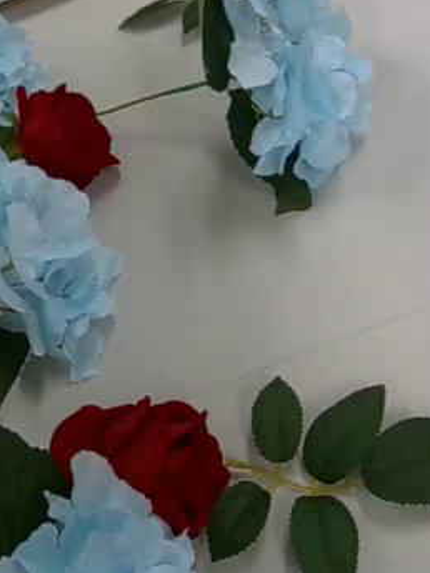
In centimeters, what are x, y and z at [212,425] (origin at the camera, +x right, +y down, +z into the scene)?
(-0.2, 8.0, 38.6)

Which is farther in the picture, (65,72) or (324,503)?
(65,72)

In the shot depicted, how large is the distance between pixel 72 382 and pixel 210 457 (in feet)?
0.392

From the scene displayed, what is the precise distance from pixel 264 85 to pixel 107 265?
16.3 cm

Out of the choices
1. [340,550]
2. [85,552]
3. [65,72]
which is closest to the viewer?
[85,552]

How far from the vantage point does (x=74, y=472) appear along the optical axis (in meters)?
0.303

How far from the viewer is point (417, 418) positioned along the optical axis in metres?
0.351

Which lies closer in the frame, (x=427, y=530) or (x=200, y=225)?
(x=427, y=530)

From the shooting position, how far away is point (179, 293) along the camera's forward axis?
44.0 cm

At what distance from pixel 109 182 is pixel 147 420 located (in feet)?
0.762

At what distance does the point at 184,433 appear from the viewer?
33.4 cm

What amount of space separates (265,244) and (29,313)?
6.38 inches

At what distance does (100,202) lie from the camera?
0.501m

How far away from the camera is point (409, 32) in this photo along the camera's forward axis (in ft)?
1.717

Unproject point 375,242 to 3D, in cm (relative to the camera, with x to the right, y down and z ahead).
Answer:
(10.3, -2.9, 42.6)

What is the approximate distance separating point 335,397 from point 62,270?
0.187 metres

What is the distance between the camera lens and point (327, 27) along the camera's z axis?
1.407 ft

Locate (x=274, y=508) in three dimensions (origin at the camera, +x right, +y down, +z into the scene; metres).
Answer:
(0.031, 0.117, 0.353)

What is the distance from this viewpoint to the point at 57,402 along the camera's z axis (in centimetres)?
41.7

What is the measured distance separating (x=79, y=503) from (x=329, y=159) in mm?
272

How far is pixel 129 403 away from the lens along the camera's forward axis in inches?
14.46

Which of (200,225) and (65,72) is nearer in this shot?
(200,225)

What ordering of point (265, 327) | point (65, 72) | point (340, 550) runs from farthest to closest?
point (65, 72) → point (265, 327) → point (340, 550)
